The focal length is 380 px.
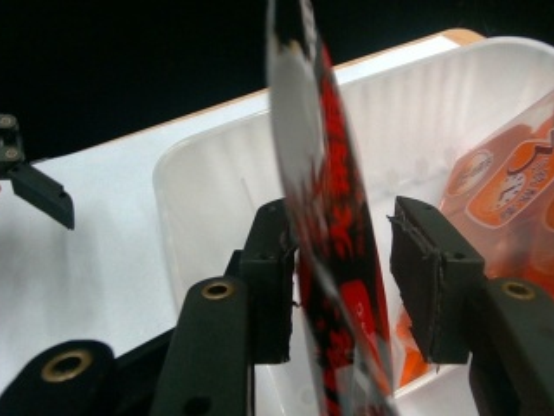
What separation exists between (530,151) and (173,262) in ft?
0.567

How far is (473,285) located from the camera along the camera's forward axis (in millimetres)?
70

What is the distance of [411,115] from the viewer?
0.776 ft

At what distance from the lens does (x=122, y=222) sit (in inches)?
12.01

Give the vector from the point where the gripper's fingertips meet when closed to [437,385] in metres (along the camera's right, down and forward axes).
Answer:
(0.060, 0.082, 0.070)

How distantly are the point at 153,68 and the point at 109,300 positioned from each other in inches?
29.54

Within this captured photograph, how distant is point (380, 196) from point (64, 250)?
237 mm

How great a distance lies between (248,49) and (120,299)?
2.789 feet

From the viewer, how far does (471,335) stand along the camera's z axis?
0.225 feet

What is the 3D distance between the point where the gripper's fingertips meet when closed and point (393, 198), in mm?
170

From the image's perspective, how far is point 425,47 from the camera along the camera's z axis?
41.7cm

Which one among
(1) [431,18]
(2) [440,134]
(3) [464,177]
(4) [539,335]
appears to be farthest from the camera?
(1) [431,18]

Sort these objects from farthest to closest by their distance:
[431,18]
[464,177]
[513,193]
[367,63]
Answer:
1. [431,18]
2. [367,63]
3. [464,177]
4. [513,193]

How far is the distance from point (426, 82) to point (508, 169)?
0.076 meters

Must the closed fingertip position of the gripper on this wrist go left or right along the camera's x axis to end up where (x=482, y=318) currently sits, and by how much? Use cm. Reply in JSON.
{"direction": "right", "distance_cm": 1.7}

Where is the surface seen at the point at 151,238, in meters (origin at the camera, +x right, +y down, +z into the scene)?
(-0.092, 0.022, 0.288)

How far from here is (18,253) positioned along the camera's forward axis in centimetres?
30.1

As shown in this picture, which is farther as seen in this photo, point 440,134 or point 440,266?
point 440,134

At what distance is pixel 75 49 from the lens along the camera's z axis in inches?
30.93

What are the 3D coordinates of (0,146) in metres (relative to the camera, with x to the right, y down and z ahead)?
(-0.153, -0.034, 0.224)

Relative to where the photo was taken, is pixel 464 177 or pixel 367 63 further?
pixel 367 63

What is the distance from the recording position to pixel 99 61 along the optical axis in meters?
0.821

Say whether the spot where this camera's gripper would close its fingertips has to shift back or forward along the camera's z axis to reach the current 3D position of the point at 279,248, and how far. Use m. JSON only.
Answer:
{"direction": "back", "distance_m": 0.032}

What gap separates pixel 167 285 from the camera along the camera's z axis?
0.257m

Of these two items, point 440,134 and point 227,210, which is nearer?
point 227,210

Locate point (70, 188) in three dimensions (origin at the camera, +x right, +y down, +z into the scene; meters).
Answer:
(-0.178, -0.017, 0.343)

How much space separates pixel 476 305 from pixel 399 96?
185mm
